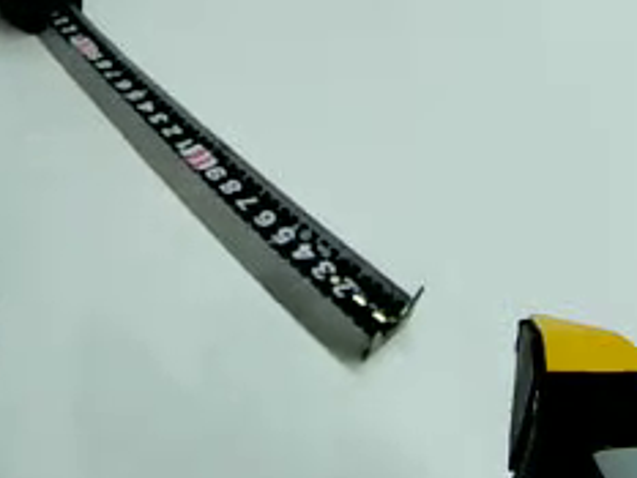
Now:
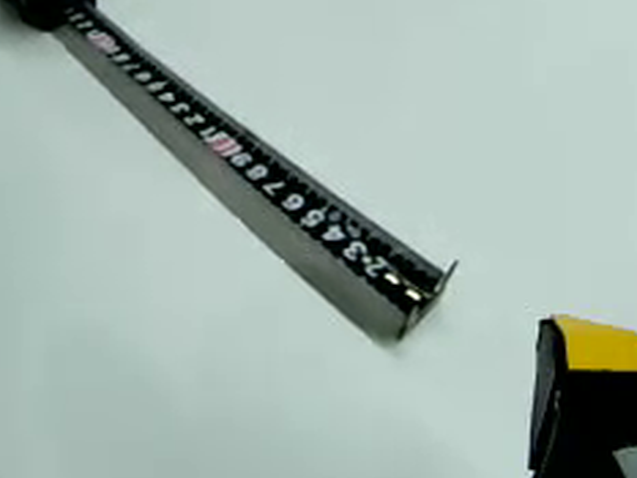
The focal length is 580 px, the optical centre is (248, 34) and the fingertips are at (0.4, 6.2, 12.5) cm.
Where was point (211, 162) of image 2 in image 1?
[186, 175]
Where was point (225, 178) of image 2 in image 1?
[199, 191]
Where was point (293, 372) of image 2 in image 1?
[258, 387]
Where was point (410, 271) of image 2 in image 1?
[377, 293]
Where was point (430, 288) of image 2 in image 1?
[396, 311]
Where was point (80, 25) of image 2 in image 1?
[64, 30]
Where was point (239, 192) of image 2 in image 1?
[212, 206]
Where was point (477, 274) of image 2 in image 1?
[446, 297]
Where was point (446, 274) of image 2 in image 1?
[413, 299]
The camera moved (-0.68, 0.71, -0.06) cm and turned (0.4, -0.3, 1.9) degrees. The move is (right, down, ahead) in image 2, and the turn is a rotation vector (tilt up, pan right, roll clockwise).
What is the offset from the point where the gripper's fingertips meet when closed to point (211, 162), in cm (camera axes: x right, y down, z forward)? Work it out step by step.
Match in image 1: (186, 175)
Lens distortion: small
With the camera's turn undone = (186, 175) rotated by (-0.4, 0.3, -1.9) degrees = (194, 181)
Parallax in y = 181 - 162 = 19 px
Pixels from centre = 181 - 34 = 147 px
Depth = (focal length · move down - pixels from centre · move ahead) / parallax = (580 · 0.71 - 147 · (-0.06)) / 19 = (411.8 - (-8.82)) / 19 = 420.62 / 19 = 22.1 cm
Right of the camera = (x - centre x) · depth / focal length = (211 - 248) · 22.1 / 580 = -1.4 cm
Down from the camera = (y - centre y) · depth / focal length = (162 - 34) · 22.1 / 580 = 4.9 cm
From the fingertips = (right, down, depth) - fingertips = (-1.4, 4.9, 22.1) - (0.4, 6.2, 12.5) = (-1.8, -1.3, 9.6) cm
Would the fingertips close on that exact spot? no
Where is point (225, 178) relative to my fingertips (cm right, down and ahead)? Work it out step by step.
Match in image 1: (199, 191)
Lens distortion: small
With the camera's turn undone = (199, 191) rotated by (-0.4, 0.3, -1.9) degrees = (207, 197)
Parallax in y = 197 - 178 = 19 px
Pixels from centre = 197 - 34 = 163 px
Depth = (focal length · move down - pixels from centre · move ahead) / parallax = (580 · 0.71 - 163 · (-0.06)) / 19 = (411.8 - (-9.78)) / 19 = 421.58 / 19 = 22.2 cm
Right of the camera ≈ -0.9 cm
Down from the camera ≈ 5.7 cm
From the fingertips = (right, down, depth) - fingertips = (-0.9, 5.7, 22.2) - (0.4, 6.2, 12.5) = (-1.3, -0.5, 9.7) cm
Would the fingertips close on that exact spot? no
